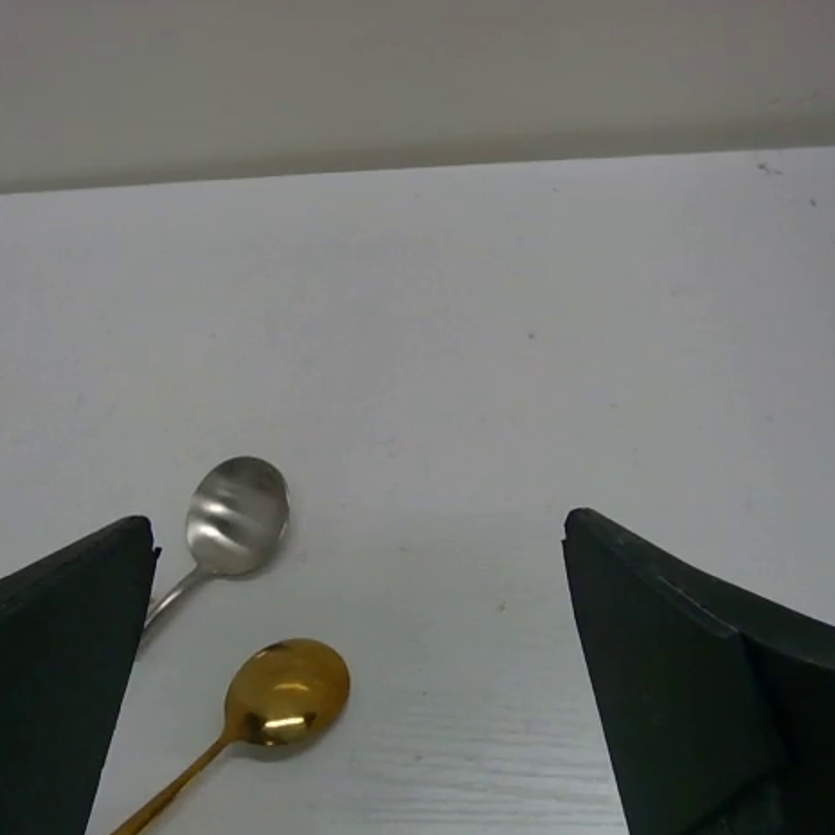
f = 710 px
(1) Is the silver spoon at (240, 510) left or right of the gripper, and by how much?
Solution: Left: 0.053 m
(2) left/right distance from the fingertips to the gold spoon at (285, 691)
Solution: Left: 0.031 m
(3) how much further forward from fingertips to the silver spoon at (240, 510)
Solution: About 0.085 m
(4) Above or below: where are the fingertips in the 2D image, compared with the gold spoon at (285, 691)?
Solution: Above
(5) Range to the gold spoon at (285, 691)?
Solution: About 0.260 m
